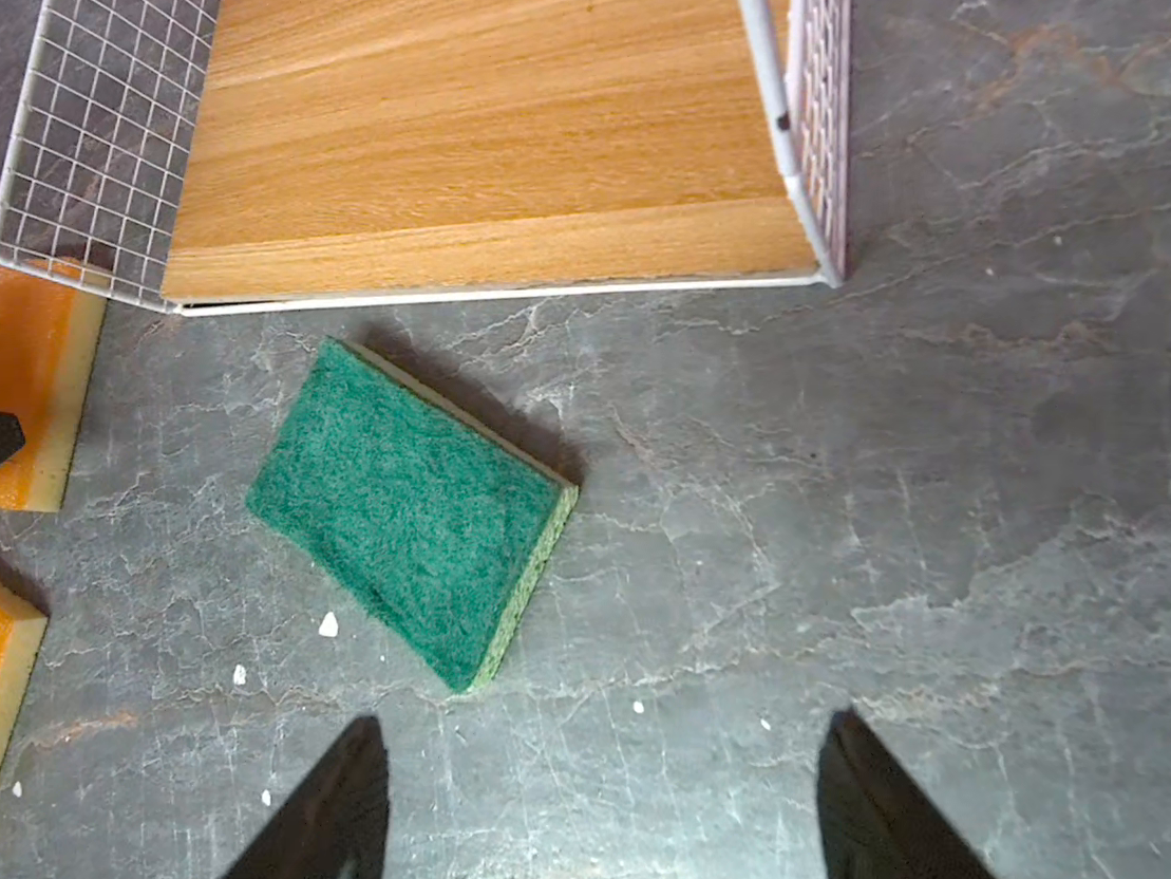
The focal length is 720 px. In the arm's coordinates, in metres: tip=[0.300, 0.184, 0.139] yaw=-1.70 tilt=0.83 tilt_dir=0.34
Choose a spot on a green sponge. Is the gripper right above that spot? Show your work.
Green sponge: at (408, 508)
Going straight down, the gripper lands at: (782, 649)
Error right in the picture: about -0.118 m
Error up in the picture: about 0.039 m
Picture right, in the arm's axes = (cos(yaw), sin(yaw)) = (cos(-1.70), sin(-1.70)) = (-0.129, -0.992)
Picture up, in the arm's axes = (-sin(yaw), cos(yaw)) = (0.992, -0.129)
Move = error right * picture right + error up * picture up = -0.118 * (-0.129, -0.992) + 0.039 * (0.992, -0.129) = (0.054, 0.112) m
Target = tip + move = (0.300, 0.184) + (0.054, 0.112) = (0.354, 0.296) m
Distance to move = sqrt(0.054^2 + 0.112^2) = 0.124 m
Lined up (within 0.02 m)? 0.124 >= 0.02, so no
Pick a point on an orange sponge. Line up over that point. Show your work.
Orange sponge: at (31, 387)
Going straight down, the gripper lands at: (782, 649)
Error right in the picture: about -0.348 m
Error up in the picture: about 0.099 m
Picture right, in the arm's axes = (cos(yaw), sin(yaw)) = (cos(-1.70), sin(-1.70)) = (-0.129, -0.992)
Picture up, in the arm's axes = (-sin(yaw), cos(yaw)) = (0.992, -0.129)
Move = error right * picture right + error up * picture up = -0.348 * (-0.129, -0.992) + 0.099 * (0.992, -0.129) = (0.143, 0.332) m
Target = tip + move = (0.300, 0.184) + (0.143, 0.332) = (0.443, 0.516) m
Distance to move = sqrt(0.143^2 + 0.332^2) = 0.361 m
Lined up to begin with (within 0.02 m)? 0.361 >= 0.02, so no
